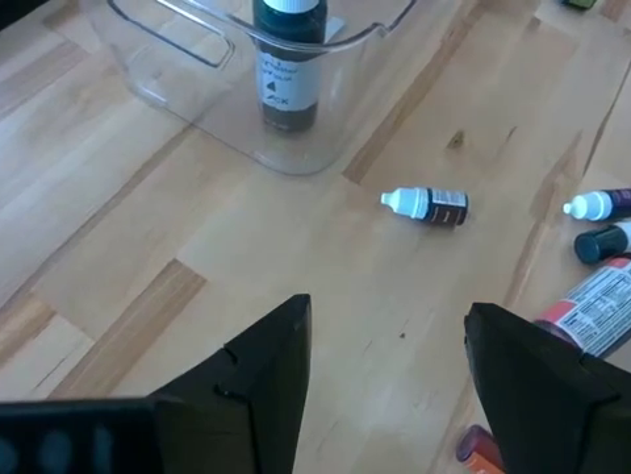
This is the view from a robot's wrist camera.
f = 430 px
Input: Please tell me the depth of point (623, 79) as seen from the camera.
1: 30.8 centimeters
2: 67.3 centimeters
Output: 1
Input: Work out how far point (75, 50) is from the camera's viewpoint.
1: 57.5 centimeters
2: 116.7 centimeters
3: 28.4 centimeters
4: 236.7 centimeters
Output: 3
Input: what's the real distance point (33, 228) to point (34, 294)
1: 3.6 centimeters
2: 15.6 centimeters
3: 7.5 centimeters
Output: 1
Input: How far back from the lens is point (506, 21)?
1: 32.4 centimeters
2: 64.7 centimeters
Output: 1
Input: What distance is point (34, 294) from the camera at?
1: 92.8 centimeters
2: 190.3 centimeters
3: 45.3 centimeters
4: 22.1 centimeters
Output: 4
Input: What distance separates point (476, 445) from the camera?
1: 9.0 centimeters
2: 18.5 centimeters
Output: 2
